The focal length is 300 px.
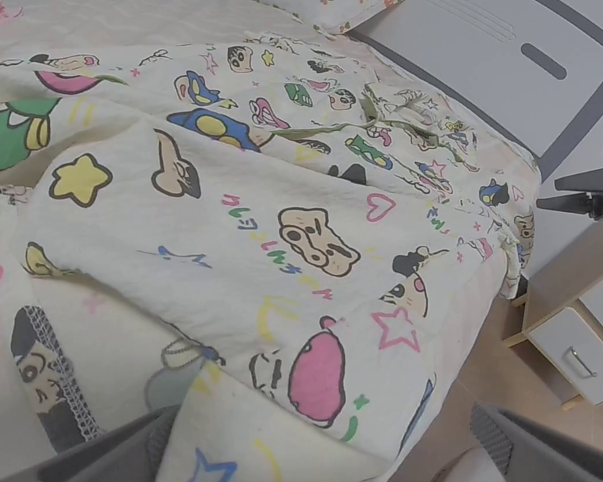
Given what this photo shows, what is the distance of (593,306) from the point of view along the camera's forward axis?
0.556m

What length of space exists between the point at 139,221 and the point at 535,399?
3.499ft

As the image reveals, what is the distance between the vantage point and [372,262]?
0.162 metres

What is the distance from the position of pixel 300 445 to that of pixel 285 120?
0.248 m

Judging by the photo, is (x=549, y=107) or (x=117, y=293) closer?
(x=117, y=293)

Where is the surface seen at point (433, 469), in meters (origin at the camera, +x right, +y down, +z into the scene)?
(0.259, 0.460, 0.474)

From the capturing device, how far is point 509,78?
2.317 ft

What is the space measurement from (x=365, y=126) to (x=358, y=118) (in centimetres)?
2.1

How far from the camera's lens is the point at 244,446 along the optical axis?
0.080 metres

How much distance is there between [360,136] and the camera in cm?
29.1

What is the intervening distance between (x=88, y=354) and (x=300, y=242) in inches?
4.04

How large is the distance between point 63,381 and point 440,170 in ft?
1.189

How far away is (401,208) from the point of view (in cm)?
20.7

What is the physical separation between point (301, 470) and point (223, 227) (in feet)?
0.337

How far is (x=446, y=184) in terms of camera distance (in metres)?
0.303

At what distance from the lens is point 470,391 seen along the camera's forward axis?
63.5cm

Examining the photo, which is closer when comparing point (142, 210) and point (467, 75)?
point (142, 210)

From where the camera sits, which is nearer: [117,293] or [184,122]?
[117,293]

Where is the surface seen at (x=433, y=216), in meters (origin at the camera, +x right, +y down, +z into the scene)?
(0.101, -0.020, 0.220)

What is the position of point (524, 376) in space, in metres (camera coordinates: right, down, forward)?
(0.684, 0.413, 0.728)

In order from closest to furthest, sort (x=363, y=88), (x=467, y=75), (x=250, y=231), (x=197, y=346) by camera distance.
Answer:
(x=197, y=346) → (x=250, y=231) → (x=363, y=88) → (x=467, y=75)

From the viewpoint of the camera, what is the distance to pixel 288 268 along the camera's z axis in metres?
0.135

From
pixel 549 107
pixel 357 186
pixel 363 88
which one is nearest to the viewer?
pixel 357 186
